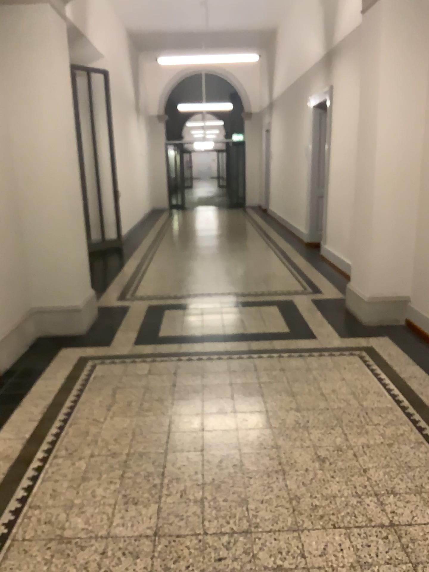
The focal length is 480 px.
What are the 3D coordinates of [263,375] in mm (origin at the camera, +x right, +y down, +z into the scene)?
(367, 701, 3533)

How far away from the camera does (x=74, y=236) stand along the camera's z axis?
4.48 m

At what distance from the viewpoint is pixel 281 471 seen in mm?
2416

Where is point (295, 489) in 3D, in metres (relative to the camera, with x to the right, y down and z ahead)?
(0.39, 0.99, 2.29)

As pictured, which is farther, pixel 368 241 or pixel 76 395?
pixel 368 241

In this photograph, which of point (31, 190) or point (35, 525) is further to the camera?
point (31, 190)

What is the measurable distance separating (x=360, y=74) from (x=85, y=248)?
304 cm

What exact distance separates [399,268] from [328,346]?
41.4 inches

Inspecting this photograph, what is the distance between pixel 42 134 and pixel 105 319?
6.03 feet

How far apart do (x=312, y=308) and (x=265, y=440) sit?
2.45 m

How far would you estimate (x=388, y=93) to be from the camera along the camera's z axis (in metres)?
4.11

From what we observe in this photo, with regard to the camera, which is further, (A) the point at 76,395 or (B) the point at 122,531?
(A) the point at 76,395

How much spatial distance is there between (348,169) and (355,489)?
136 inches

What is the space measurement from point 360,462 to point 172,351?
6.41 feet

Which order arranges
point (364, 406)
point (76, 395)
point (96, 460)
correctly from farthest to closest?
point (76, 395), point (364, 406), point (96, 460)

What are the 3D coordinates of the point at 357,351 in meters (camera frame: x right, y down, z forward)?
(1.17, 0.58, 3.91)

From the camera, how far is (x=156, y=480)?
2367 mm

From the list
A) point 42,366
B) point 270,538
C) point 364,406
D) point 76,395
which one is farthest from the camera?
point 42,366

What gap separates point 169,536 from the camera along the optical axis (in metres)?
2.02

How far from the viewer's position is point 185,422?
2.91m

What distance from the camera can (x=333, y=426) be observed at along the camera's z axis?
2.81 metres

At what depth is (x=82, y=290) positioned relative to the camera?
4.66m

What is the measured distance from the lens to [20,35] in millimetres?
3842
